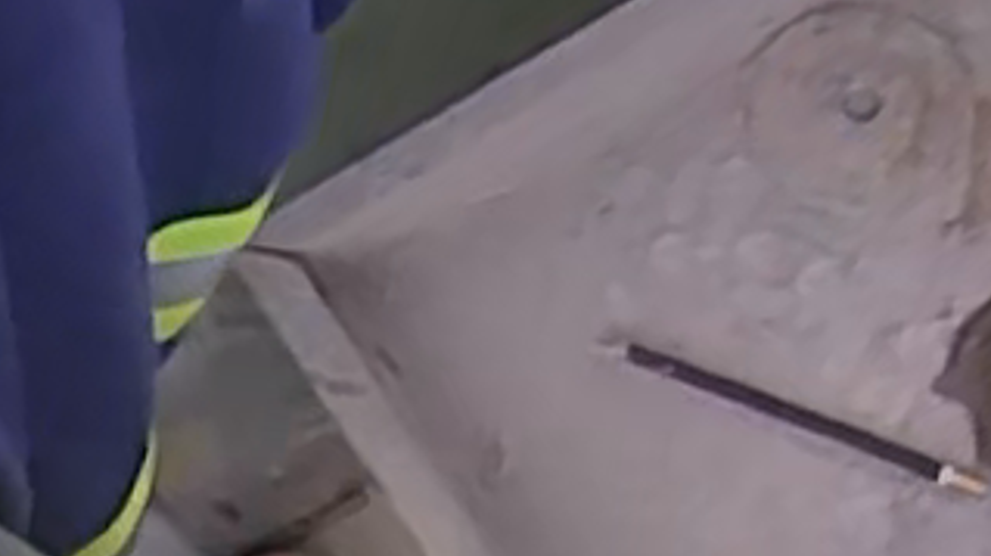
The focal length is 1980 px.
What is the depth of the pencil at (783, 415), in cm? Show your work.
Edges: (614, 344), (987, 492)
Physical size across the line of sight ≈ 14.8 cm
Size in the image = √((987 − 614)² + (492 − 344)²) = 401 px
Depth = focal length × physical size / size in the image = 1980 × 14.8 / 401 = 73.1 cm
